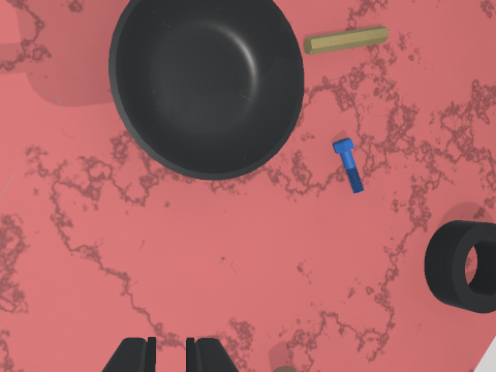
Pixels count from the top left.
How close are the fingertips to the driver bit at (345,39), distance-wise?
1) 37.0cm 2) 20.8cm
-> 2
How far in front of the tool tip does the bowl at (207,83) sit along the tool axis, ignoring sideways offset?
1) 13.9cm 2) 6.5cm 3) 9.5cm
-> 1
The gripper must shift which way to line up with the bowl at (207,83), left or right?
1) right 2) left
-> 1
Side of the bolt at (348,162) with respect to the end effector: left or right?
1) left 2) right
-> 2
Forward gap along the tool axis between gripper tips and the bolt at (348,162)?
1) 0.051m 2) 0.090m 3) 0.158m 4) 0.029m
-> 3
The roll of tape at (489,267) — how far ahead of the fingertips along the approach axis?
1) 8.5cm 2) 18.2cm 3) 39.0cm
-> 2
